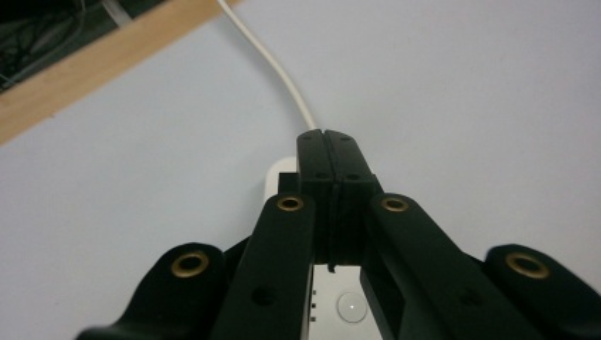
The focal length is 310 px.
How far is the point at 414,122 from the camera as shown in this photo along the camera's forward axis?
239mm

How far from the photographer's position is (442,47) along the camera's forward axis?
26.9cm

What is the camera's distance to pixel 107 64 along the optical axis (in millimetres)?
338

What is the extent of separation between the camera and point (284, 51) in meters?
0.290

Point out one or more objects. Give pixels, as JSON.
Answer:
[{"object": "cord", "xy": [274, 67]}, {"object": "strip", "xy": [347, 303]}]

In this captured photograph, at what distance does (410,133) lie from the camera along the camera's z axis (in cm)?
23.5

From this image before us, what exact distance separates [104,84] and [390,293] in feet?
1.114

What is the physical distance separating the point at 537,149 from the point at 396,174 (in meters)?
0.102

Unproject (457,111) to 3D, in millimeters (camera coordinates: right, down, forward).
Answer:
(122, -46, 239)

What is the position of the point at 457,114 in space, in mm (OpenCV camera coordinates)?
(121, -44, 238)

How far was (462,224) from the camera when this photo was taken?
0.656 ft

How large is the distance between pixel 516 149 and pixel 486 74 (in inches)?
2.82

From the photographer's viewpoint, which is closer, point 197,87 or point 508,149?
point 508,149

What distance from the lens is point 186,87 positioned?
0.935 ft

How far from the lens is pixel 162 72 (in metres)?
0.297

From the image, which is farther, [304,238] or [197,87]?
[197,87]

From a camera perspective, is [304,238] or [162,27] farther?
[162,27]

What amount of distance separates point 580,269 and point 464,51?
0.183m
